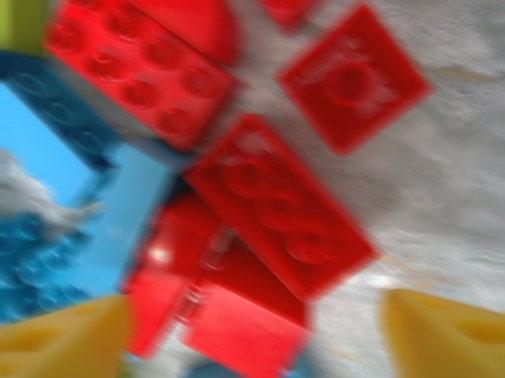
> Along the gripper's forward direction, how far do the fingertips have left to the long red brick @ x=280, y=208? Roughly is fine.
1 inch or so.
